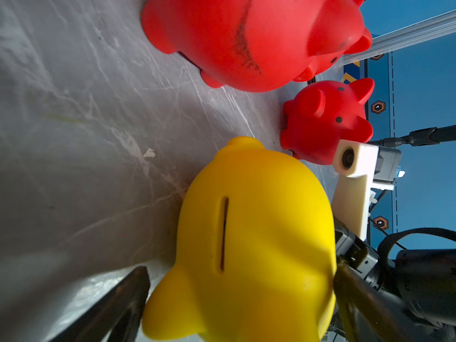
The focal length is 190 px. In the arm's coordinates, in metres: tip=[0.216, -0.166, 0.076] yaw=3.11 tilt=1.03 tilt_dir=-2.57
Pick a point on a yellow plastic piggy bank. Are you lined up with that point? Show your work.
Yellow plastic piggy bank: at (246, 287)
Spot straight below the gripper: (243, 276)
Offset right in the picture ≈ -0.013 m
Offset up in the picture ≈ 0.004 m
Picture right, in the arm's axes = (cos(yaw), sin(yaw)) = (cos(3.11), sin(3.11)) = (-1.000, 0.032)
Picture up, in the arm's axes = (-sin(yaw), cos(yaw)) = (-0.032, -1.000)
Move = offset right × picture right + offset up × picture up = -0.013 × (-1.000, 0.032) + 0.004 × (-0.032, -1.000) = (0.013, -0.004) m
New position = tip + move = (0.216, -0.166) + (0.013, -0.004) = (0.229, -0.170) m
Length of the move = √(0.013² + (-0.004)²) = 0.014 m
Lined up (within 0.02 m)? 0.014 < 0.02, so yes
